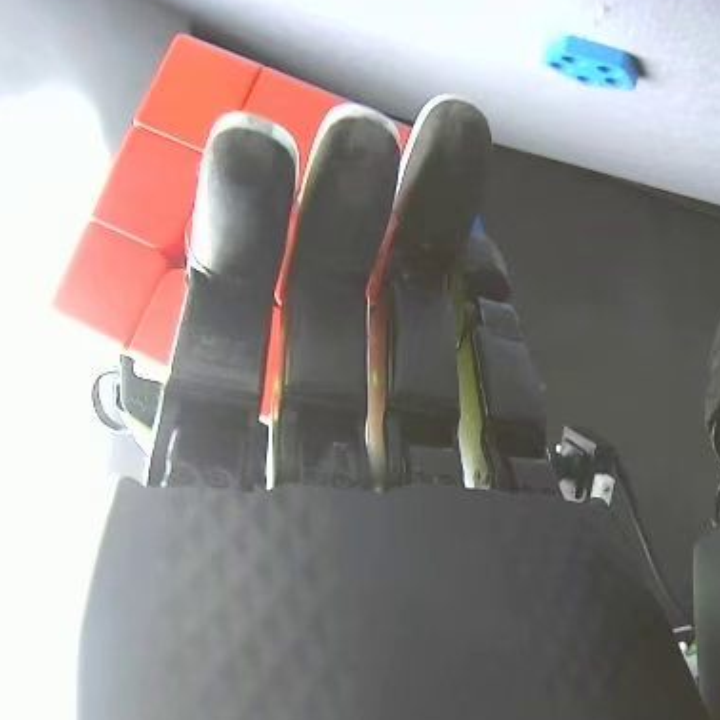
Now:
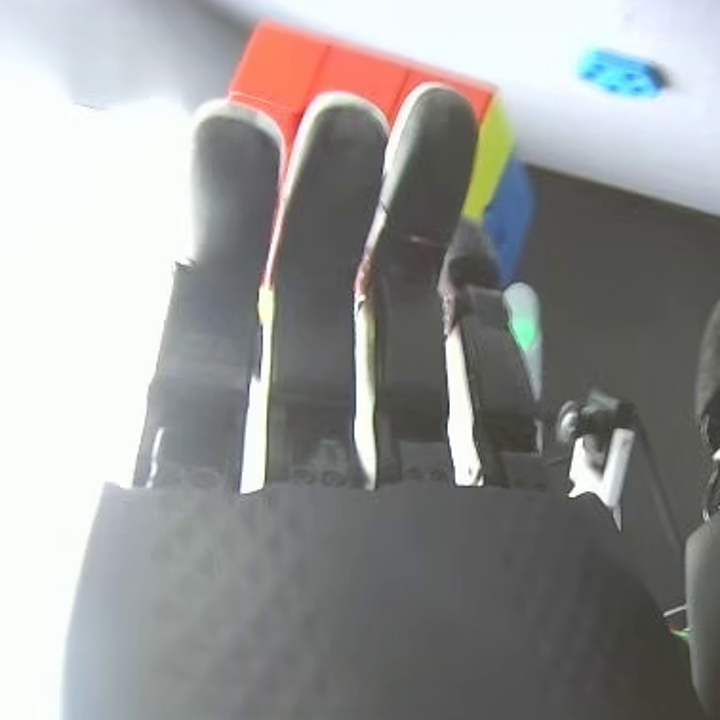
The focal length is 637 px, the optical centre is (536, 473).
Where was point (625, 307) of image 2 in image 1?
[587, 293]
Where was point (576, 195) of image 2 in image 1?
[532, 174]
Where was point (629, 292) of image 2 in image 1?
[591, 277]
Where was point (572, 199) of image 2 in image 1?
[528, 178]
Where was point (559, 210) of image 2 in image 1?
[514, 191]
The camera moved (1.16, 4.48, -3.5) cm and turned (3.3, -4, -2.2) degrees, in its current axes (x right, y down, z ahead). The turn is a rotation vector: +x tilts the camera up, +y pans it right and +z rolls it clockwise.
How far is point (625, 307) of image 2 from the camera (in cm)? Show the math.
Same point in image 1: (587, 293)
Lens distortion: small
Without the rotation = (587, 293) rotated by (-3.3, 4, 2.2) degrees = (637, 334)
Parallax in y = 334 - 307 = 27 px
Pixels from centre = 334 - 473 = -139 px
Depth = (focal length · move down - pixels from centre · move ahead) / parallax = (637 · 4.48 - (-139) · (-3.5)) / 27 = (2853.76 - 486.5) / 27 = 2367.26 / 27 = 87.7 cm
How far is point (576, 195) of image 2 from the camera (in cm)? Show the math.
Same point in image 1: (532, 174)
Lens distortion: small
Without the rotation = (532, 174) rotated by (-3.3, 4, 2.2) degrees = (587, 218)
Parallax in y = 218 - 195 = 23 px
Pixels from centre = 218 - 473 = -255 px
Depth = (focal length · move down - pixels from centre · move ahead) / parallax = (637 · 4.48 - (-255) · (-3.5)) / 23 = (2853.76 - 892.5) / 23 = 1961.26 / 23 = 85.3 cm
